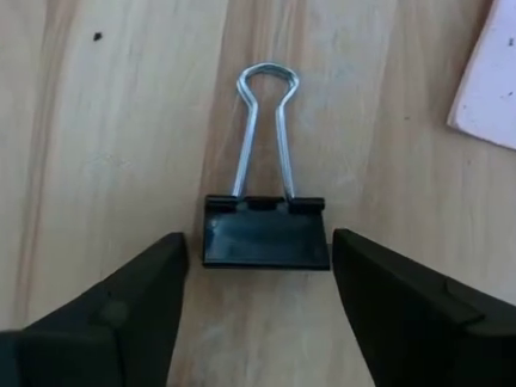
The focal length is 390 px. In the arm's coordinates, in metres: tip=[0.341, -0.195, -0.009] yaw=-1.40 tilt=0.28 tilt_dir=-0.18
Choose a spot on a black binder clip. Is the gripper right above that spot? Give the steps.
Black binder clip: at (264, 229)
Spot straight below the gripper: (253, 243)
Error right in the image ~ 0.001 m
Error up in the image ~ 0.006 m
Image right, in the arm's axes = (cos(yaw), sin(yaw)) = (cos(-1.40), sin(-1.40)) = (0.170, -0.985)
Image up, in the arm's axes = (-sin(yaw), cos(yaw)) = (0.985, 0.170)
Move = error right * image right + error up * image up = 0.001 * (0.170, -0.985) + 0.006 * (0.985, 0.170) = (0.006, 0.000) m
Target = tip + move = (0.341, -0.195) + (0.006, 0.000) = (0.347, -0.195) m
Length of the move = sqrt(0.006**2 + 0.000**2) = 0.006 m
Lined up (within 0.02 m)? 0.006 < 0.02, so yes
